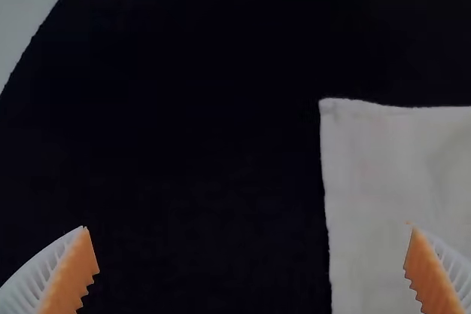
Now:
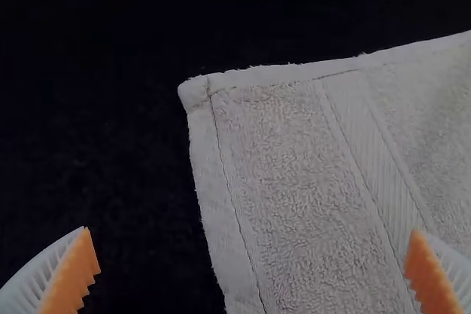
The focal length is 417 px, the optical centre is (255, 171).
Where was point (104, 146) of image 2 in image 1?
[275, 119]
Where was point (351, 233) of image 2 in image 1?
[393, 184]
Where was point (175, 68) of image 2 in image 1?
[316, 93]
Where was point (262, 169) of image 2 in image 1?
[354, 146]
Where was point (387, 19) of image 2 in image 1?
[433, 91]
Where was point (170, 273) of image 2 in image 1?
[302, 180]
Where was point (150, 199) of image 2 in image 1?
[297, 147]
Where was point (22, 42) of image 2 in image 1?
[222, 55]
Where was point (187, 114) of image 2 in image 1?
[322, 117]
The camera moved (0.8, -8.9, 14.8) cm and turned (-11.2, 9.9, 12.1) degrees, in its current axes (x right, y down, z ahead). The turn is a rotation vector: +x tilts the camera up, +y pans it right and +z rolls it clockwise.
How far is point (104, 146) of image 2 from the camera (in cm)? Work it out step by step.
Match in image 1: (275, 119)
Lens distortion: too large to triangulate
Estimated depth ~ 16.0 cm
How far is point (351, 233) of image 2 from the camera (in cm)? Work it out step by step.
Match in image 1: (393, 184)
Lens distortion: too large to triangulate
Estimated depth ~ 15.5 cm
